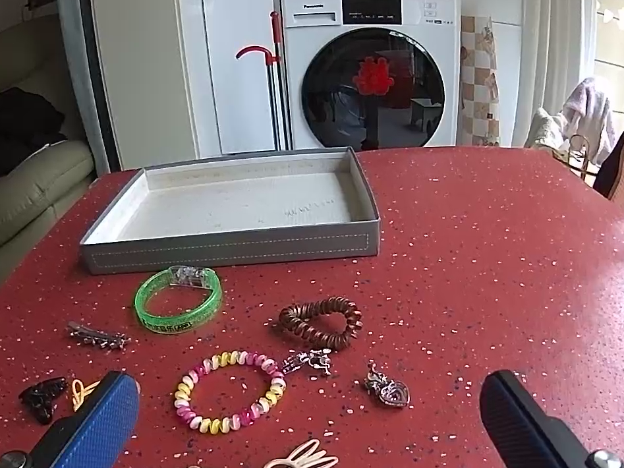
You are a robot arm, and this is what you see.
**Question:** quick one: x, y, z of the brown coil from the camera in centimeters? axes x right, y forward, z up.
**Answer:** (-0.7, 29.7, -4.2)

